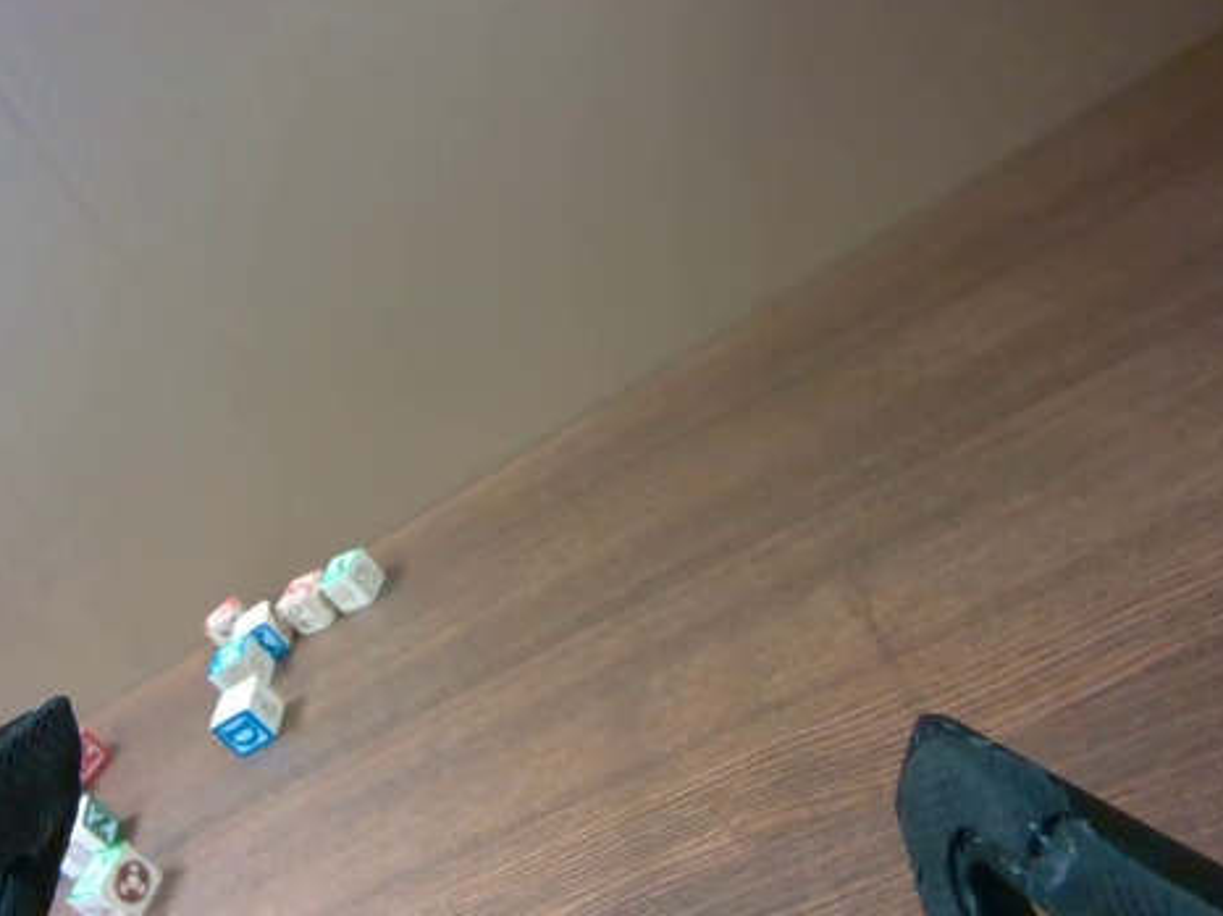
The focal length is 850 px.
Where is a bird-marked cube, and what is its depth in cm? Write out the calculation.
Position in the image: (250, 707)
Opposite edges: (224, 694), (272, 742)
Size in the image = √((272 - 224)² + (742 - 694)²) = 68 px
Actual size ≈ 4.3 cm
Depth = focal length × actual size / size in the image = 850 × 4.3 / 68 = 53.8 cm
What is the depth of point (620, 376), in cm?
63.4
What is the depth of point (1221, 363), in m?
0.328
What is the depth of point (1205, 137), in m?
0.458
